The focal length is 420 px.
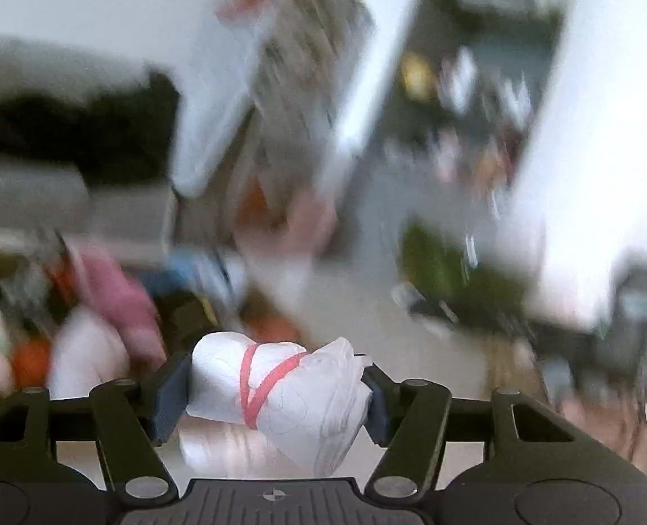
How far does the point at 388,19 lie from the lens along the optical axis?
155.2 cm

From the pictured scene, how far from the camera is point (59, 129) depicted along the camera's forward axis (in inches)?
37.52

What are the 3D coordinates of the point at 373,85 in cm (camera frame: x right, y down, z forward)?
(21.6, -72.1, 160.6)

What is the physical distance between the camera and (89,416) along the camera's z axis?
0.273 ft

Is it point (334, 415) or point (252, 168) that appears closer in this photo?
point (334, 415)

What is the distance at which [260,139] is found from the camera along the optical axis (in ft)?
5.02

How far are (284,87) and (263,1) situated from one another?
1.159 feet

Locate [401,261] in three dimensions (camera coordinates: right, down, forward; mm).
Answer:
(155, -3, 823)

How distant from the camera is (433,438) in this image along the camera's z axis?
0.07m

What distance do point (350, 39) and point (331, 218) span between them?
77.3 centimetres

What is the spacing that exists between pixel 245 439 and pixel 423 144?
170.8cm

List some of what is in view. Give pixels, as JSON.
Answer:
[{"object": "pink band", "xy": [250, 415]}]

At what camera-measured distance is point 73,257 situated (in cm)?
31.3

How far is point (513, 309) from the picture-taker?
715 millimetres

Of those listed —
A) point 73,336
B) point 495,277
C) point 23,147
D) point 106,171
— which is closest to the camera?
point 73,336

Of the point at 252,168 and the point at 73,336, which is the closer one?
the point at 73,336

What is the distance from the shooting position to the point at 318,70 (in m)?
1.54

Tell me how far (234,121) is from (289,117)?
435mm
